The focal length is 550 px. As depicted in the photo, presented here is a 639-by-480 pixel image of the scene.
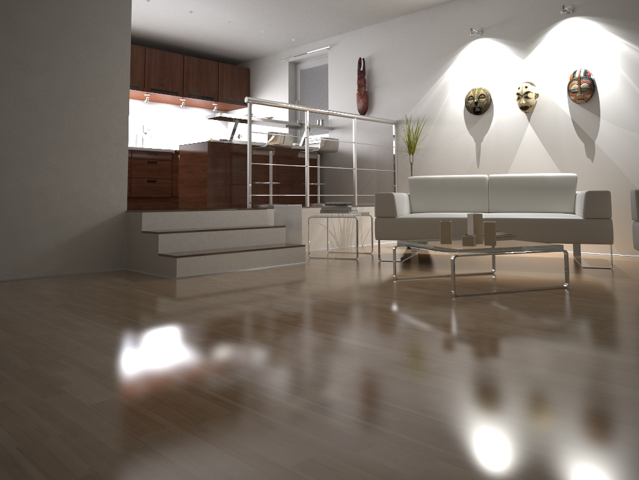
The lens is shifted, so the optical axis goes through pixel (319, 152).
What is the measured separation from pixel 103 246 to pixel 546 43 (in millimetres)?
4546

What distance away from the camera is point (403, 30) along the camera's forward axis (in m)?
6.82

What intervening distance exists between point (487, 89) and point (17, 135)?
4.53 m

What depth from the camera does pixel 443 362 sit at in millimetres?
1766

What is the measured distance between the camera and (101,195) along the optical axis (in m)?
4.12

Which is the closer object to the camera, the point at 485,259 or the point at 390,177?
the point at 485,259

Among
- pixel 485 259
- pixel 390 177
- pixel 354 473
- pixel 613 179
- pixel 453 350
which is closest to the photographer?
pixel 354 473

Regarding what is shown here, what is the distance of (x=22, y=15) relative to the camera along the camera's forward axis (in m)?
3.81

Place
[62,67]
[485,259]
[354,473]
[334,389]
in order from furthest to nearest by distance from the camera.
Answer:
[485,259]
[62,67]
[334,389]
[354,473]

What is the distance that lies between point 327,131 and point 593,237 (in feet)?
14.5

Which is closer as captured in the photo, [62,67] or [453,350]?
[453,350]

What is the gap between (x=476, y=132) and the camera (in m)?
6.03

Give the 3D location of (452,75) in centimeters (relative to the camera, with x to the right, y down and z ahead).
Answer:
(153, -88, 628)

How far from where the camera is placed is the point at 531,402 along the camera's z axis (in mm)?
1414

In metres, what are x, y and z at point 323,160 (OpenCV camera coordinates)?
(0.06, 0.12, 7.68)

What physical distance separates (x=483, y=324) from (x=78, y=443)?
1.63 metres

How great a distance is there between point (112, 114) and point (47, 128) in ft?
1.61

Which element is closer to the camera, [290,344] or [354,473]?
[354,473]

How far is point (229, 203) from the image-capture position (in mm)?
6495

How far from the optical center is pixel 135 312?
8.49 feet

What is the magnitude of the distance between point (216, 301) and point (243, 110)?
6450mm

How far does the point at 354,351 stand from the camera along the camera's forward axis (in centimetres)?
189

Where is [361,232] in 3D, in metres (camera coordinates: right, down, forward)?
(0.48, 0.90, 6.20)
